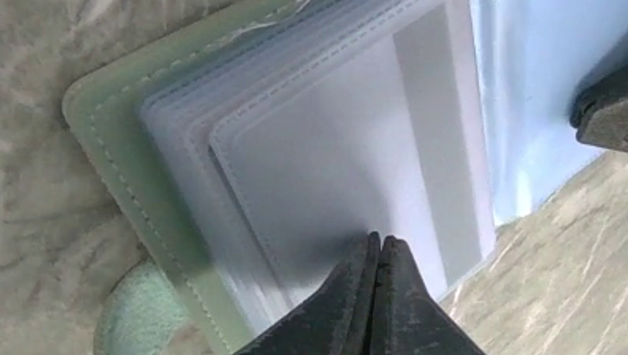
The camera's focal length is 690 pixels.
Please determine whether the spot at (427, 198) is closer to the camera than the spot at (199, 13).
Nope
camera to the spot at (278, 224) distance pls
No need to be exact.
13cm
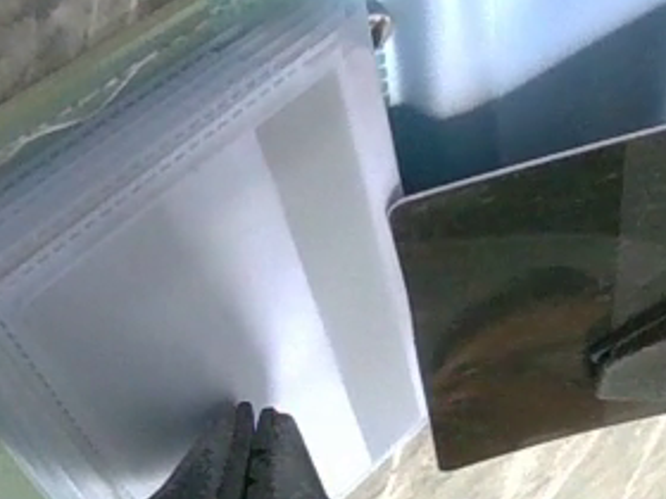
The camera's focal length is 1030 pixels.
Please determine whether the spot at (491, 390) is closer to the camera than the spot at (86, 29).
Nope
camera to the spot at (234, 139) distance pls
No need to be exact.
12cm
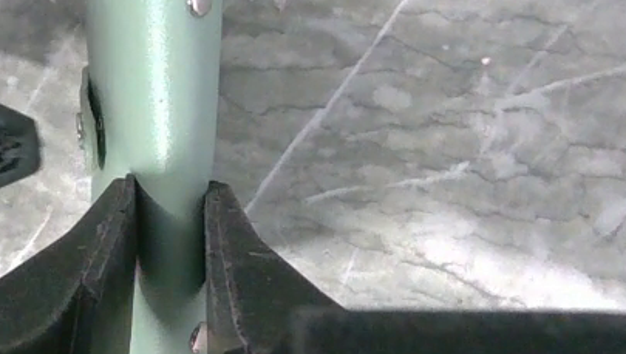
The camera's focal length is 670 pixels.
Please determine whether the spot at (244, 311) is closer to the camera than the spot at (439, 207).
Yep
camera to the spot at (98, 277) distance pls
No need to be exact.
9cm
